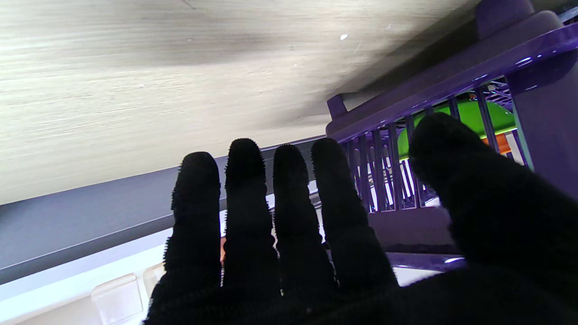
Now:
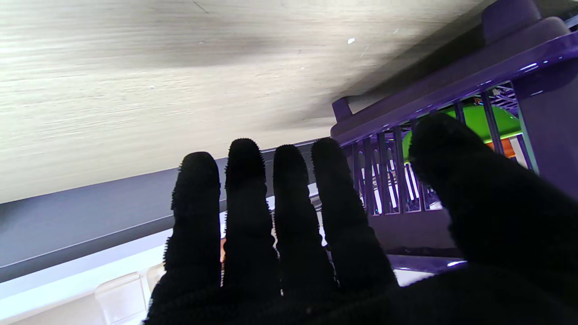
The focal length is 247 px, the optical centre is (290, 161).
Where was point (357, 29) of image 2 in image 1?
[349, 24]
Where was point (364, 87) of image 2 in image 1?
[359, 84]
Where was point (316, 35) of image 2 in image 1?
[308, 31]
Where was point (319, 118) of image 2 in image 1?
[314, 116]
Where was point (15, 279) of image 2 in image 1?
[10, 282]
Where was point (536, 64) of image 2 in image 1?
[530, 58]
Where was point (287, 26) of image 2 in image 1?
[278, 22]
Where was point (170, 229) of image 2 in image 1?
[169, 229]
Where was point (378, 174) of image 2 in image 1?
[374, 172]
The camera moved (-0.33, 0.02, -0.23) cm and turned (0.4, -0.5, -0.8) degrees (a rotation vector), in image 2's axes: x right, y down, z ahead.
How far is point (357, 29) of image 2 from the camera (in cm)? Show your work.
Same point in image 1: (349, 24)
Lens distortion: small
With the camera's turn undone = (349, 24) rotated by (-0.4, 0.5, 0.8) degrees = (353, 27)
Parallax in x = 353 - 357 = -4 px, too small to triangulate
Estimated depth ≈ 18.3 cm
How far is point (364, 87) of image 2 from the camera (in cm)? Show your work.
Same point in image 1: (359, 84)
Lens distortion: small
With the camera's turn undone = (359, 84) rotated by (-0.4, 0.5, 0.8) degrees = (362, 87)
Parallax in x = 362 - 364 = -2 px, too small to triangulate
Estimated depth ≈ 31.7 cm
